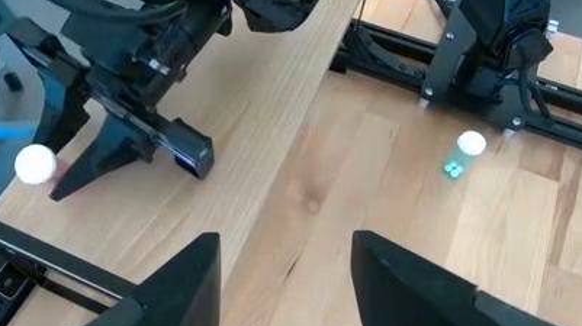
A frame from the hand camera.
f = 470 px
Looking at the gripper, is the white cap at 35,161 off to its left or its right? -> Left.
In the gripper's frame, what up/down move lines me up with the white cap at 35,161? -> Down: 0.052 m.
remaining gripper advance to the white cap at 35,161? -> Around 0.215 m.
